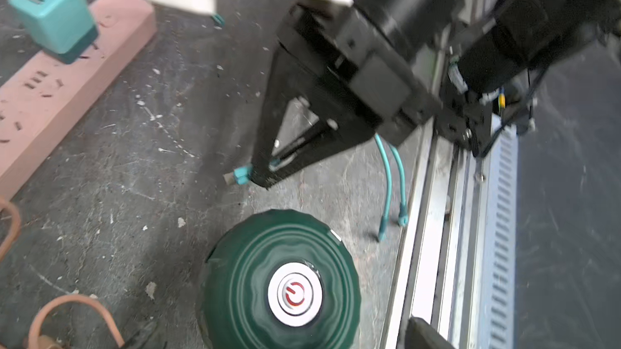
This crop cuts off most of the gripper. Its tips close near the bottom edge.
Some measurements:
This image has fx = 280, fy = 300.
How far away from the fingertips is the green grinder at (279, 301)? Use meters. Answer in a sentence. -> The straight-line distance between the gripper tips and the green grinder at (279, 301) is 0.027m.
